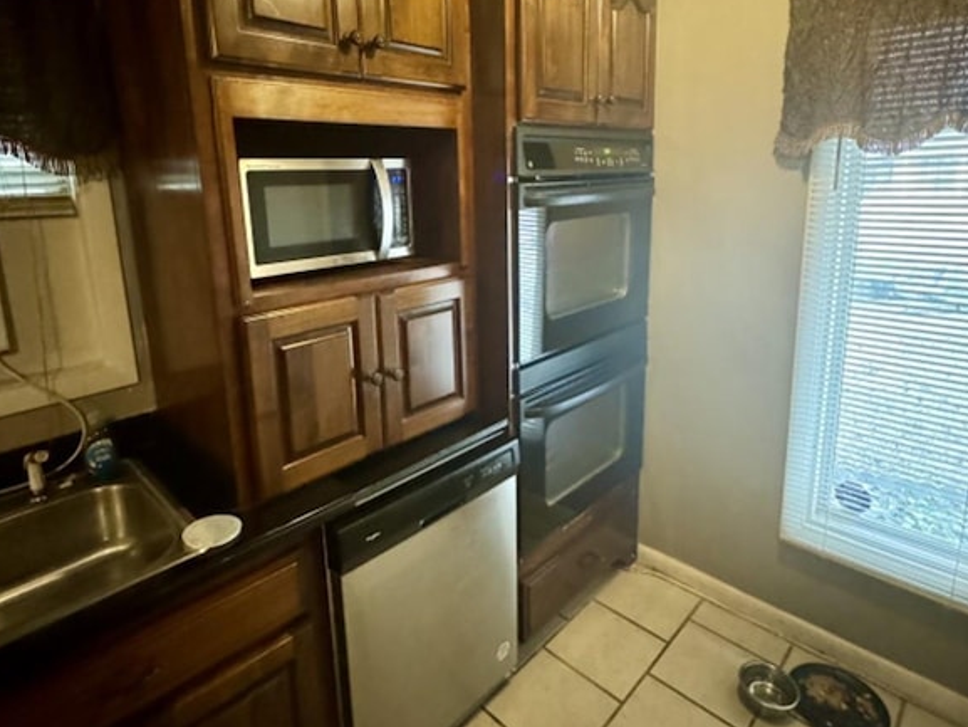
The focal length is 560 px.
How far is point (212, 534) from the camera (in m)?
1.07
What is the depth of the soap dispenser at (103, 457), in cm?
135.1
